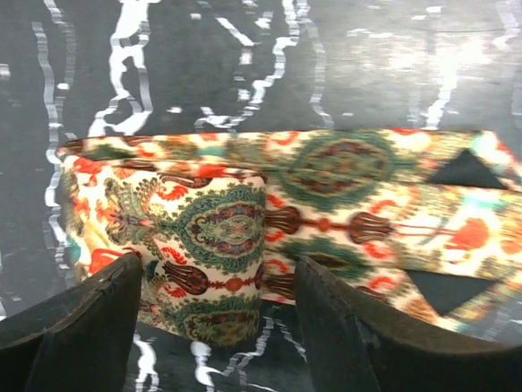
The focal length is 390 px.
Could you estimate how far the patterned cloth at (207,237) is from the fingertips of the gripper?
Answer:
The patterned cloth at (207,237) sits 1.0 in from the gripper's fingertips.
